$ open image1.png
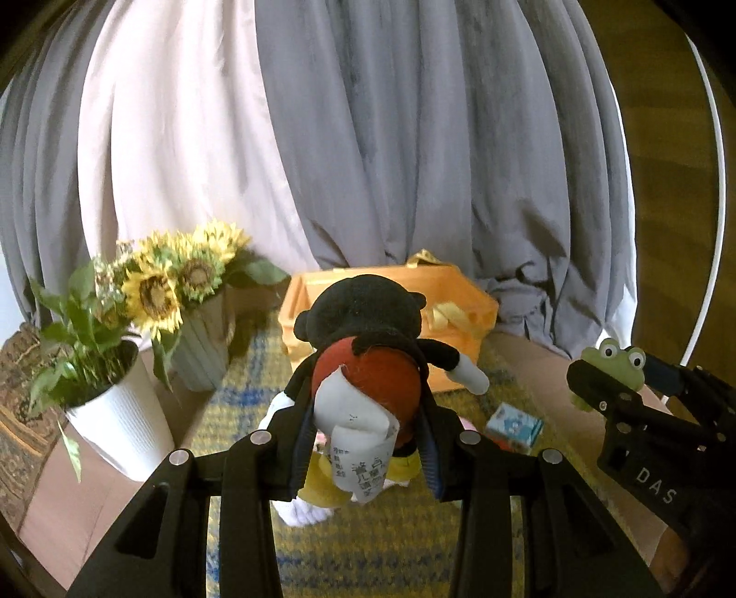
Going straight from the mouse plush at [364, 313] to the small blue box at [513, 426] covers 29.3 cm.
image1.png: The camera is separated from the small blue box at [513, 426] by 30.3 cm.
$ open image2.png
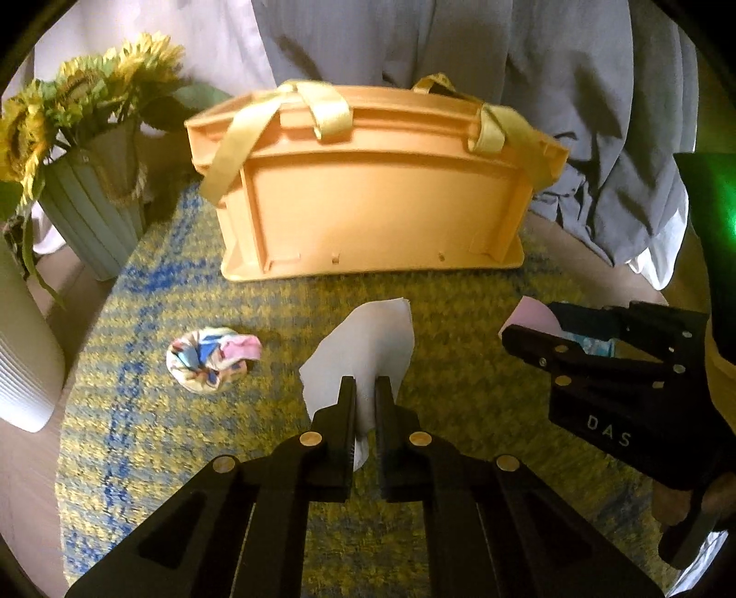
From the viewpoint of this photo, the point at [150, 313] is 19.7 cm away.
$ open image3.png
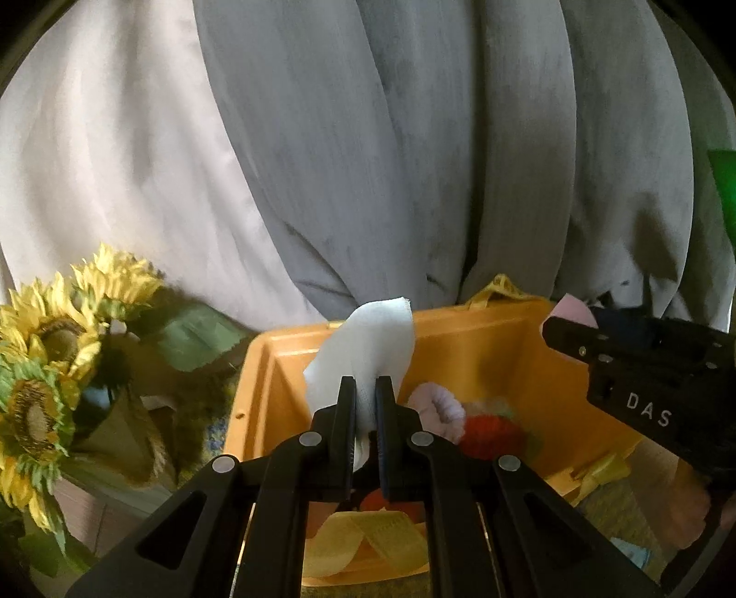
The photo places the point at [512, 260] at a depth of 24.7 cm.
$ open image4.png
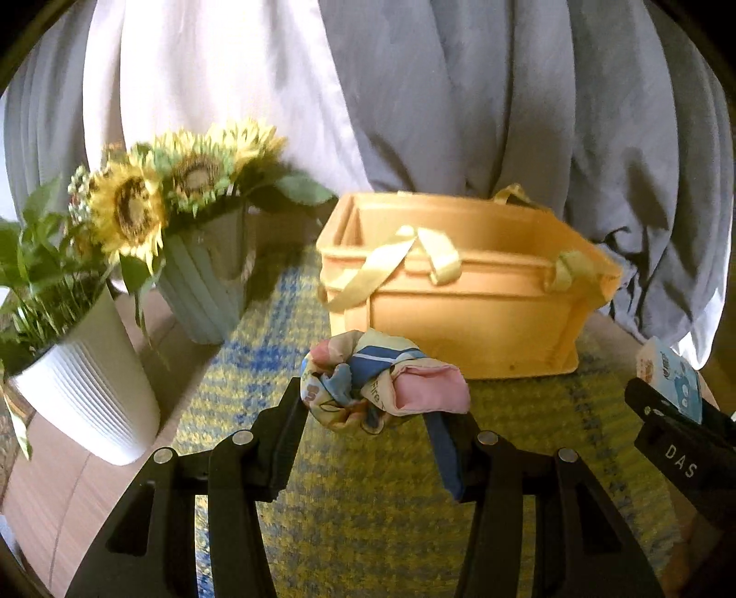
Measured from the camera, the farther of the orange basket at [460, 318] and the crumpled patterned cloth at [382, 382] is the orange basket.
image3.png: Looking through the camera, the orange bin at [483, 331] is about 26.0 cm away.
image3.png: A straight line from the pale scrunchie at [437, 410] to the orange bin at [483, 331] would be 8.9 cm long.
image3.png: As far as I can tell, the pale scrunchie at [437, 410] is 25.6 cm from the camera.
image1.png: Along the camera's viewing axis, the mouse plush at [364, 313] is 13.2 cm out.
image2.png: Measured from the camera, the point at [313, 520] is 11.8 cm away.
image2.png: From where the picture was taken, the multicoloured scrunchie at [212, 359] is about 14.9 cm away.
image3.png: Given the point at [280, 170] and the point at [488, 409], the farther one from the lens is the point at [488, 409].
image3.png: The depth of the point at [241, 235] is 27.6 cm.
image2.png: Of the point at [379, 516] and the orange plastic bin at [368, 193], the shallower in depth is the point at [379, 516].
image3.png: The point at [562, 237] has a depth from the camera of 24.1 cm.
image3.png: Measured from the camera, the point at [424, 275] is 26.9 cm away.
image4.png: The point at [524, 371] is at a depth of 26.5 cm.
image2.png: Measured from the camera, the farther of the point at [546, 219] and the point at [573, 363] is the point at [546, 219].
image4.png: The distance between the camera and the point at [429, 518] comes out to 16.7 cm.
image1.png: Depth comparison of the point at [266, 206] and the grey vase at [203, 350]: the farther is the point at [266, 206].
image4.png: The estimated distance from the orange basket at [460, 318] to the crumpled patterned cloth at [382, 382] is 15.8 cm.
